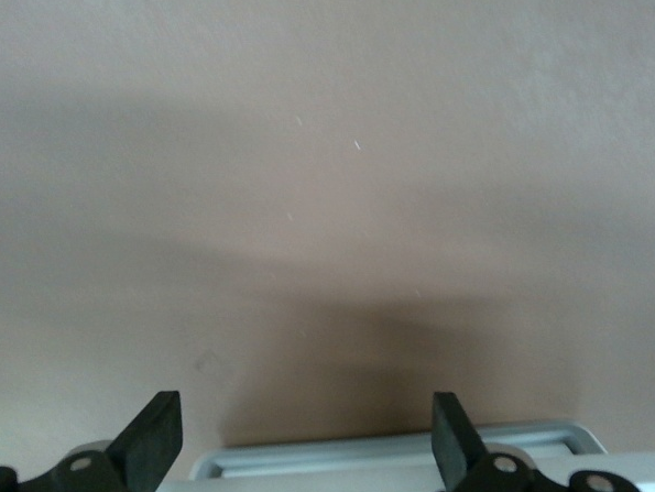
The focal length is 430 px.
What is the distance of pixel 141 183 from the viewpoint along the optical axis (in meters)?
0.26

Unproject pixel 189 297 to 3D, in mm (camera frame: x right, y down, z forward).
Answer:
(-91, 35, 284)

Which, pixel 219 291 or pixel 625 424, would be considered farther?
pixel 625 424

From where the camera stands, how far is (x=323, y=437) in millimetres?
320

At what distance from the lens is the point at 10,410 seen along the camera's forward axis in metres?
0.32

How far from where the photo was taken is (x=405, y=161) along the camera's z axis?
248 millimetres

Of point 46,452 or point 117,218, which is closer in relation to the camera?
point 117,218

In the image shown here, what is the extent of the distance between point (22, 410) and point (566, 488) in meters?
0.37

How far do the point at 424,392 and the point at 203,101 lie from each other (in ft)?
0.79

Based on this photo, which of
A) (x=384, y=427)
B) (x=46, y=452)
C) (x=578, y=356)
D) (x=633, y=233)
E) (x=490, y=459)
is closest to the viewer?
(x=490, y=459)

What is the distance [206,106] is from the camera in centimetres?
24.3

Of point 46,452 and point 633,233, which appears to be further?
point 46,452

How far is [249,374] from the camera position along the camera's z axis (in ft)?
0.99

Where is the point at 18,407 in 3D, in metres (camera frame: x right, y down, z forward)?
(-0.234, 0.122, 0.320)

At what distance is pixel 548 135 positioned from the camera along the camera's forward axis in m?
0.24

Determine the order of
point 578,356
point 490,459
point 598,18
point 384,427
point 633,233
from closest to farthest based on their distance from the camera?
point 490,459, point 598,18, point 633,233, point 578,356, point 384,427

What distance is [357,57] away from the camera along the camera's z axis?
0.758 feet

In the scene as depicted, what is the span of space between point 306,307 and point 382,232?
0.07 meters

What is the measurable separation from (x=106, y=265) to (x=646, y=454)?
0.30 meters

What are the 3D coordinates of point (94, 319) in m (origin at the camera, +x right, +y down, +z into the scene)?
(-0.160, 0.051, 0.293)

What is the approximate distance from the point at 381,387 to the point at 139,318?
17.5cm

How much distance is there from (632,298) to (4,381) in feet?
1.45

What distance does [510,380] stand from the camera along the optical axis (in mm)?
296
